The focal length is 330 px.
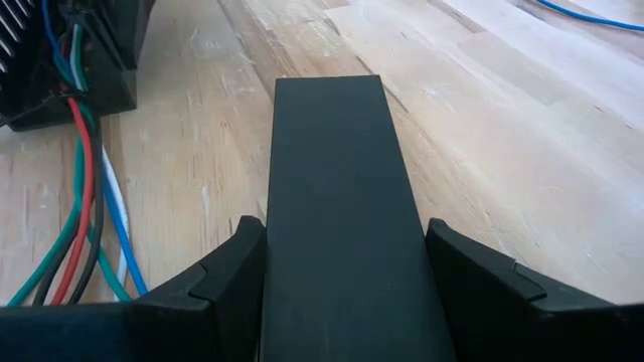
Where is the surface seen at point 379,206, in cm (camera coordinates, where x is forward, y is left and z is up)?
(10.1, -1.8, -0.7)

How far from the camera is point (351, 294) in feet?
0.272

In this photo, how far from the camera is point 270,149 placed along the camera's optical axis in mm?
127

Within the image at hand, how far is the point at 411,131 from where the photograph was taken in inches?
5.27

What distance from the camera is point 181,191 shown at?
114 mm

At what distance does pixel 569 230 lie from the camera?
0.346 ft

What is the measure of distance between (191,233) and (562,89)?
0.579 ft

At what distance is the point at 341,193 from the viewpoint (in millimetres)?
104

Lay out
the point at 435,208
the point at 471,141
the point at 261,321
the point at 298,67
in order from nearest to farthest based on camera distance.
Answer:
1. the point at 261,321
2. the point at 435,208
3. the point at 471,141
4. the point at 298,67

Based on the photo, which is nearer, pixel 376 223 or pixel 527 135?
pixel 376 223

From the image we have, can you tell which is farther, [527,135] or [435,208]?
[527,135]

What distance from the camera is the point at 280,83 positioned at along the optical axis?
143 mm

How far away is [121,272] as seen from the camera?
95mm

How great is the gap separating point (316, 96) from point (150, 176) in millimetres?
71

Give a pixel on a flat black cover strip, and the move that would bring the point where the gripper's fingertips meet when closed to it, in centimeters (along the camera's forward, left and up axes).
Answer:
(337, 210), offset (-1.0, 0.6, 1.0)

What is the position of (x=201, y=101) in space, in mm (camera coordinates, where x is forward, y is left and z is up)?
(144, 53, 36)

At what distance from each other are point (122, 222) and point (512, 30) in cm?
22.3
